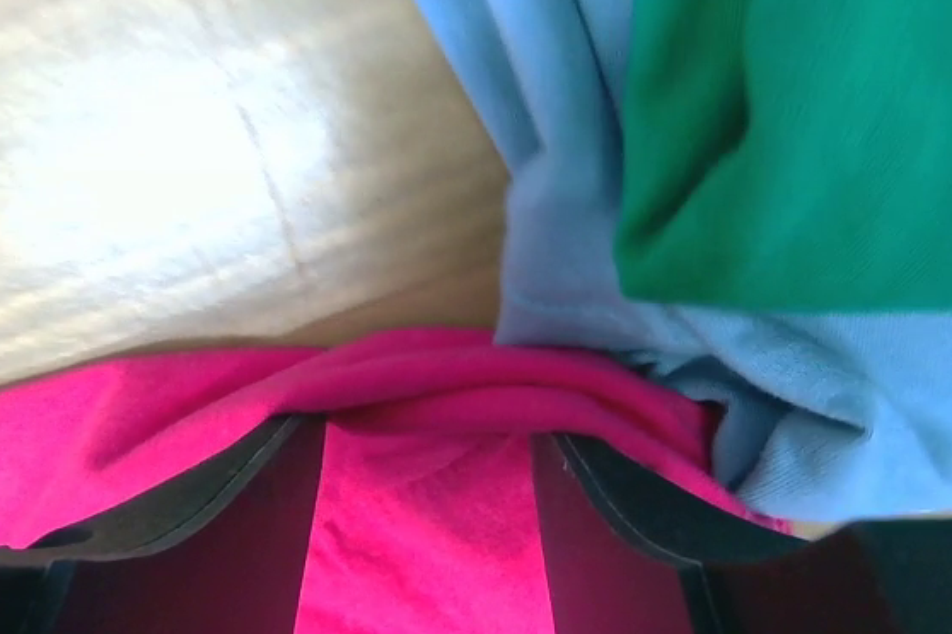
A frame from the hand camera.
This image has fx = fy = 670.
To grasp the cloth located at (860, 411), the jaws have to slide right.
